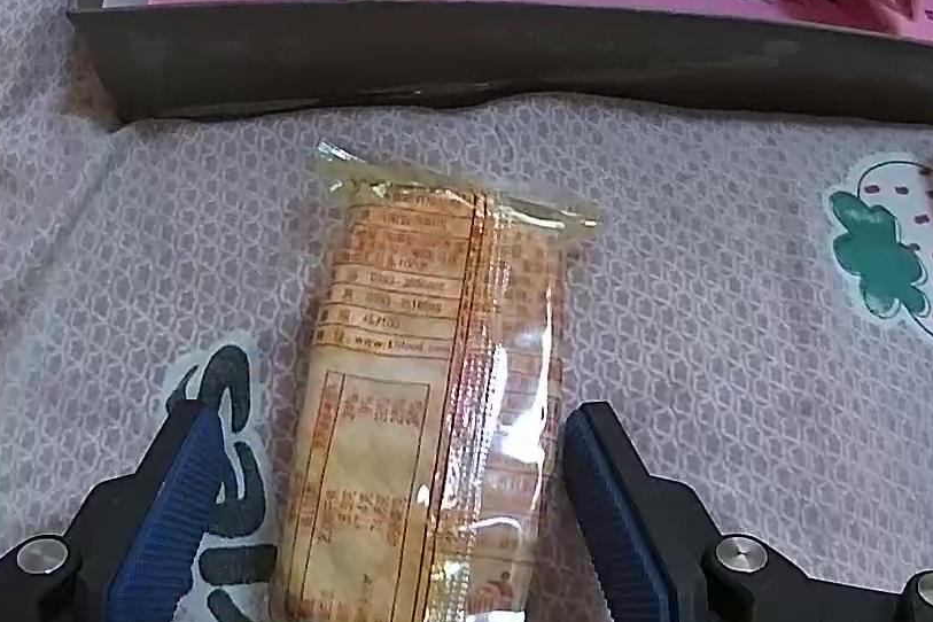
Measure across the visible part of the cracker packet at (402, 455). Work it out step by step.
Real span: about 3.8 cm
Edge pixels: (296, 441), (551, 475)
Apparent span = sqrt((551 - 296)^2 + (475 - 441)^2) = 257 px
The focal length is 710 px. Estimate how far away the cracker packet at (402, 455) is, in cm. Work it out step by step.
Distance from the camera = focal length * real span / apparent span = 710 * 3.8 / 257 = 10.5 cm
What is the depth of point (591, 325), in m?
0.132
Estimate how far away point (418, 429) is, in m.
0.101
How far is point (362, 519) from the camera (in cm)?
9.5
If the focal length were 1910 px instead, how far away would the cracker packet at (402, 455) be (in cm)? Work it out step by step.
Distance from the camera = focal length * real span / apparent span = 1910 * 3.8 / 257 = 28.2 cm
